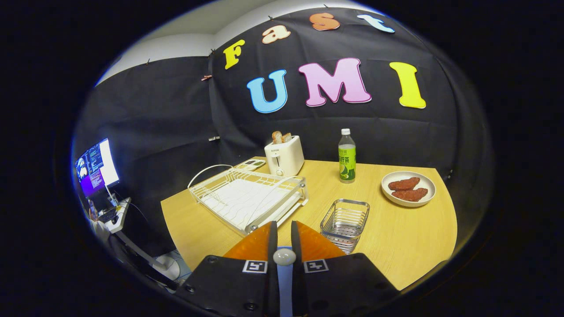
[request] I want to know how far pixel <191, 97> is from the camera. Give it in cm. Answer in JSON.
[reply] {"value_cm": 87}
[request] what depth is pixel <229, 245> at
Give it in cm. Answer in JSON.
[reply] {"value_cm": 27}
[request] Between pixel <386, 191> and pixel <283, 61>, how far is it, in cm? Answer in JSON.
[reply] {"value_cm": 87}
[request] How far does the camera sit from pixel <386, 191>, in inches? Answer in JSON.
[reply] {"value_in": 13}
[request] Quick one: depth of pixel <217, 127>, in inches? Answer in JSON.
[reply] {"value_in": 42}
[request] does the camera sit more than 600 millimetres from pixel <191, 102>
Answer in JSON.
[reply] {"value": true}
